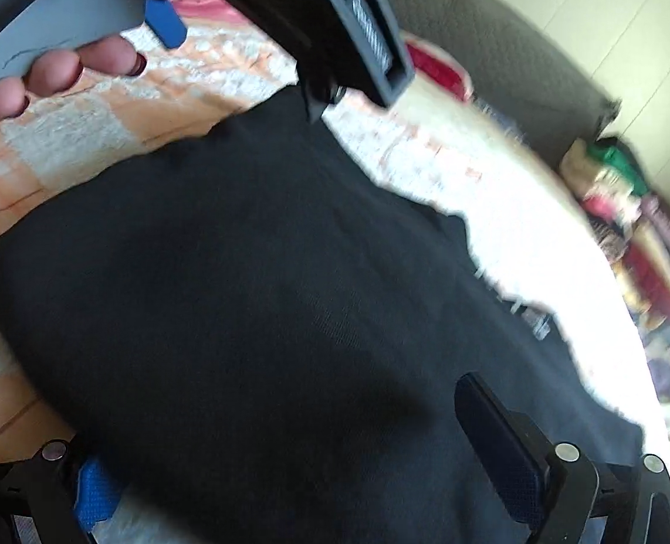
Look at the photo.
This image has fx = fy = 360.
far object point 263,451 vs the garment seen at 285,301	the garment seen at 285,301
point 554,231 z distance from camera	640 mm
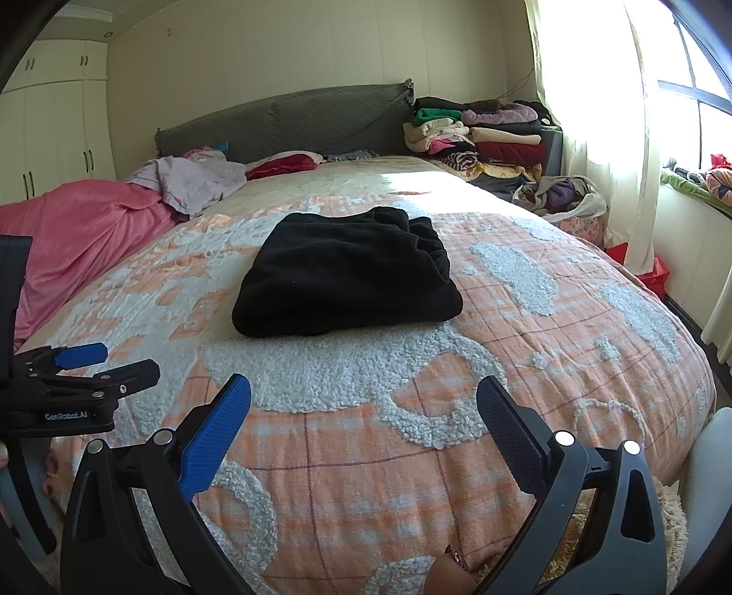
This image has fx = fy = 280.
far object point 402,409 vs the pale lilac garment seen at 201,181	the pale lilac garment seen at 201,181
the grey headboard seen at 293,119 z distance from camera	1766 mm
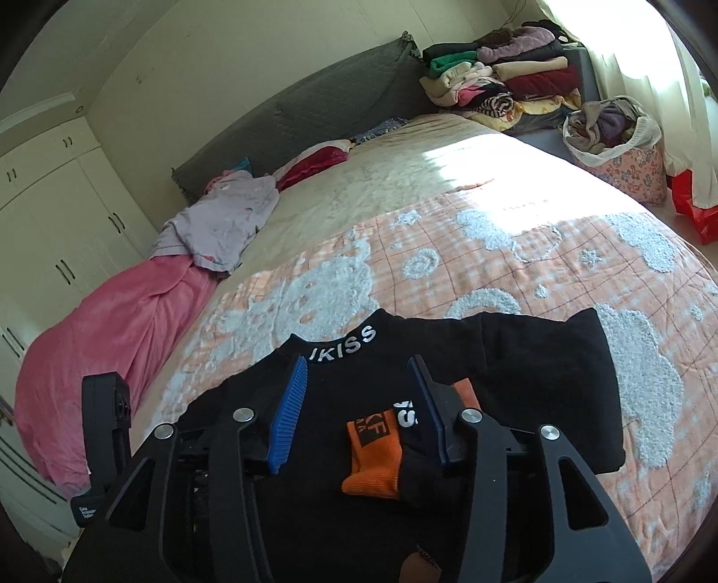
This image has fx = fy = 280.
far object the lilac garment seen at 225,219 vs the sock seen at 376,458	the lilac garment
point 260,411 z distance from camera	82 mm
